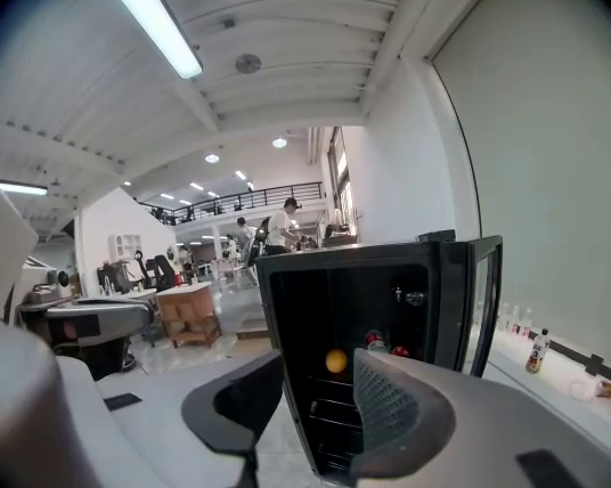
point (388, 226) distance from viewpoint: 2.07 m
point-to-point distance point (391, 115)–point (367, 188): 1.20 m
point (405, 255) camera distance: 0.27 m
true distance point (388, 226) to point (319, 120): 1.72 m
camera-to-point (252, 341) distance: 2.03 m
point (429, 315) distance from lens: 0.24 m
